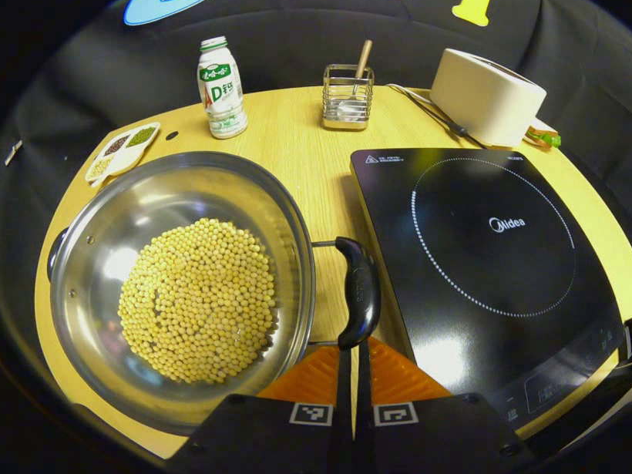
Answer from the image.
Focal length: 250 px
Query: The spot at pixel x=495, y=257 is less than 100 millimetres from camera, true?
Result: no
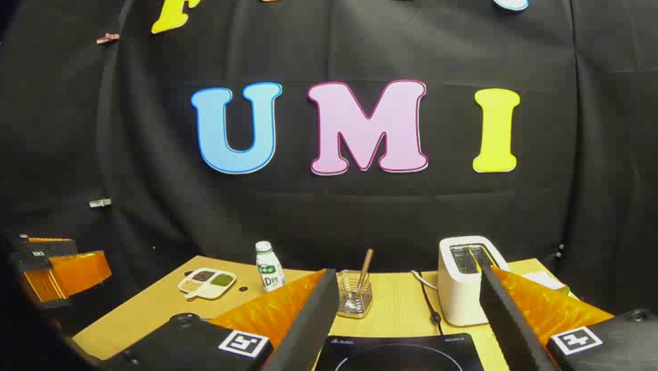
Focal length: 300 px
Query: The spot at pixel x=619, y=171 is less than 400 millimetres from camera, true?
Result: no
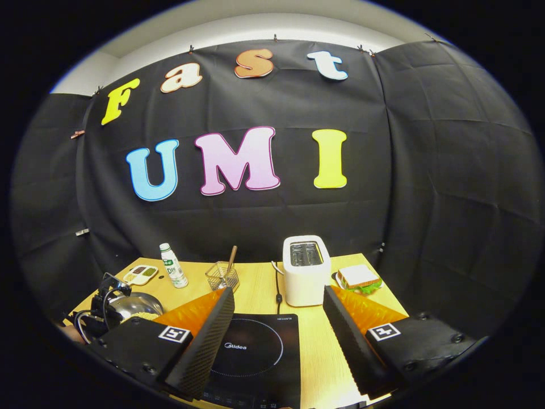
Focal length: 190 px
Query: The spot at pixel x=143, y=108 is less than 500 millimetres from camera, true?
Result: no
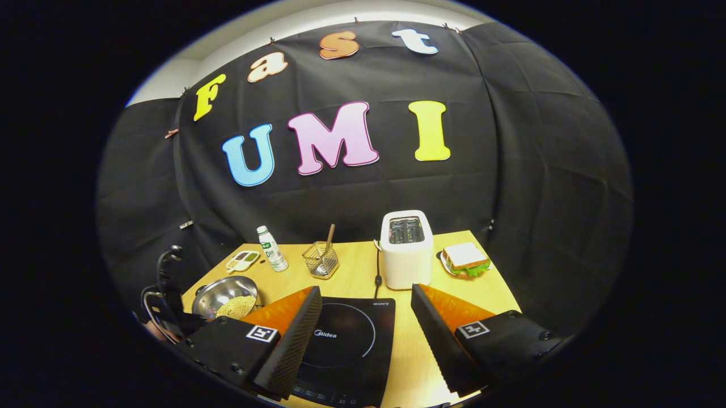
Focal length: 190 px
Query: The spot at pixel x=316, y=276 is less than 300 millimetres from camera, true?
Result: no
